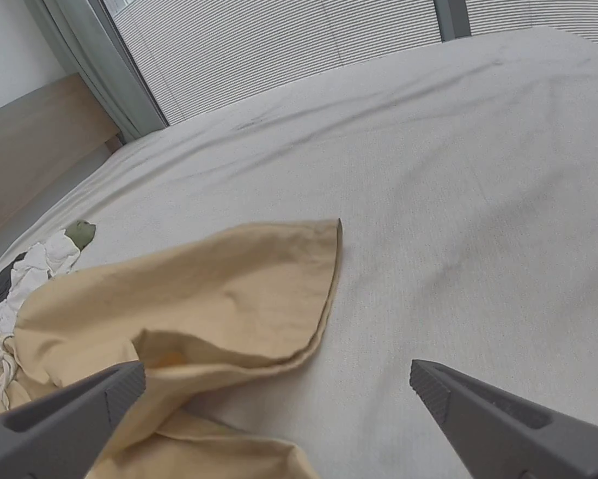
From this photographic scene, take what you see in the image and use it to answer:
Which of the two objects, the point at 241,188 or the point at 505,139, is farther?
the point at 241,188

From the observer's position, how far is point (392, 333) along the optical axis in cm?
17.5

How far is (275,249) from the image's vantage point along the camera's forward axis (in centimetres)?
24.8

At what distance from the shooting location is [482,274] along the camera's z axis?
180mm

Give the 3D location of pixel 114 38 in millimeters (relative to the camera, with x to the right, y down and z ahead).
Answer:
(-877, -962, 994)

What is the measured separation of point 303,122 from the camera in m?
0.530

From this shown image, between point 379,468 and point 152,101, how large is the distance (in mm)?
1618

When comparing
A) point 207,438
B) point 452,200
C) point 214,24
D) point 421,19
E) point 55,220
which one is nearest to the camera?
point 207,438

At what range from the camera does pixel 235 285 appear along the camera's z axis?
247 mm

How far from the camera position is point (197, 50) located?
1080 millimetres

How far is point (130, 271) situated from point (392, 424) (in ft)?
0.855

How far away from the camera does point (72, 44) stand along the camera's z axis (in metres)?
0.892

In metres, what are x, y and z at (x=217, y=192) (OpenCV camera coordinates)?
(-0.127, -0.074, 0.427)

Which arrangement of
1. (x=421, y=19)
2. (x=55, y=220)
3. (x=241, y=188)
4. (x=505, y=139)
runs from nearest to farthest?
(x=505, y=139) → (x=241, y=188) → (x=55, y=220) → (x=421, y=19)

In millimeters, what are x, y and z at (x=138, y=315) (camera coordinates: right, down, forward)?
(-158, 77, 251)

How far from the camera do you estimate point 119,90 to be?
1.069 metres

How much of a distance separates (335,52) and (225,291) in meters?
1.143

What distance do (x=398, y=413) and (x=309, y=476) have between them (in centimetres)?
5.7

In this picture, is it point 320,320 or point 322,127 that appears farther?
point 322,127

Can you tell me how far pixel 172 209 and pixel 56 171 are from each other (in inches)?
38.89

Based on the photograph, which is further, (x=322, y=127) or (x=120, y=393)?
(x=322, y=127)

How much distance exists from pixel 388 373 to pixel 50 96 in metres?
1.563

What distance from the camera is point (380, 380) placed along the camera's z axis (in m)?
0.155
